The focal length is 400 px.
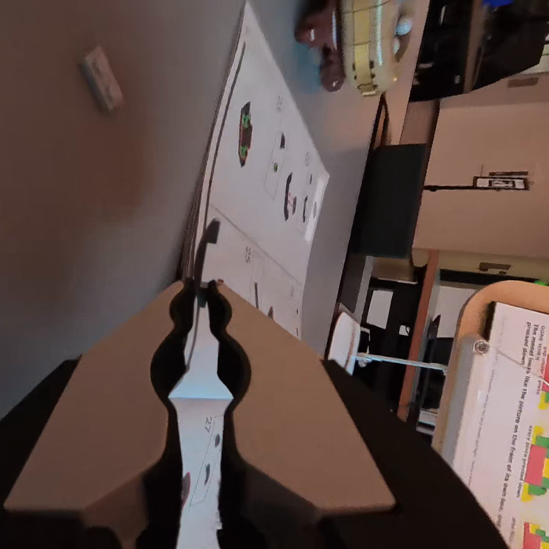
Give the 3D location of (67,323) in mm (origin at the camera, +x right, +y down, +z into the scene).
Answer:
(-70, 17, 124)

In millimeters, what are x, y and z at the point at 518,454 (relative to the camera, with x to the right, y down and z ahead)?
(224, 173, 402)

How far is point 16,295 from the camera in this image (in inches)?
4.20

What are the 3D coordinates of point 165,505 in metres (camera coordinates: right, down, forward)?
(-0.021, 0.045, 0.070)

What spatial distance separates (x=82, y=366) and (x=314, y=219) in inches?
11.13

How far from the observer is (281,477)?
6.6 centimetres

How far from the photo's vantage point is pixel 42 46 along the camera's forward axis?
0.362 ft

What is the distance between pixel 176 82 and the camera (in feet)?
0.546

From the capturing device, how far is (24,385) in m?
0.110

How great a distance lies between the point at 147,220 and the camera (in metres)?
0.157

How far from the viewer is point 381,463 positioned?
0.072 meters

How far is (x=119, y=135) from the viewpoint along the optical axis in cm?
14.0

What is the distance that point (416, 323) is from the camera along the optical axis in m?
1.599

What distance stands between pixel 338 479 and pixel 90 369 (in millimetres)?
57
